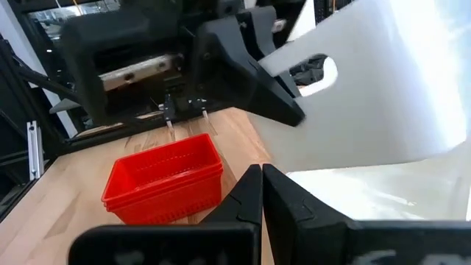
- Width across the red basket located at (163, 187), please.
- 14.4 cm.
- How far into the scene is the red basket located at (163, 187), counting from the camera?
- 29.7 cm.
